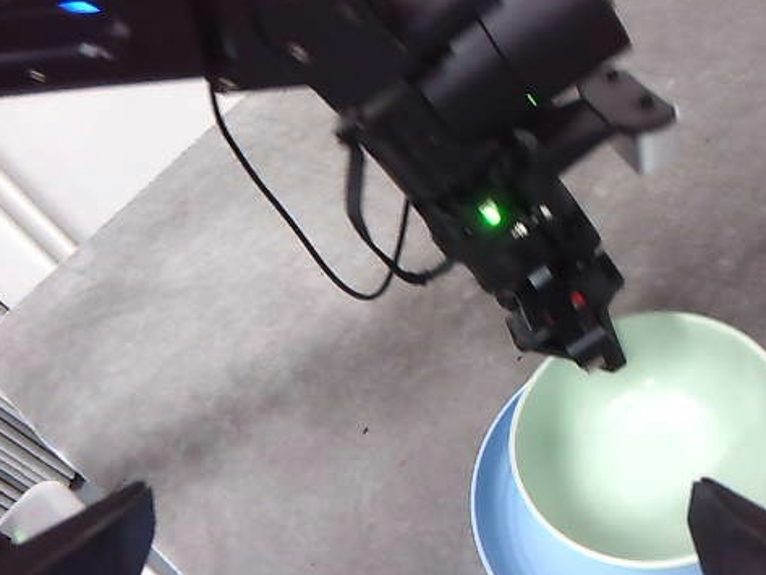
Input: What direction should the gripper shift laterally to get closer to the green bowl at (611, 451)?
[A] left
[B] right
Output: B
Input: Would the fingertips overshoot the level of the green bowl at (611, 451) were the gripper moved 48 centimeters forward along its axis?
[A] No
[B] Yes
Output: B
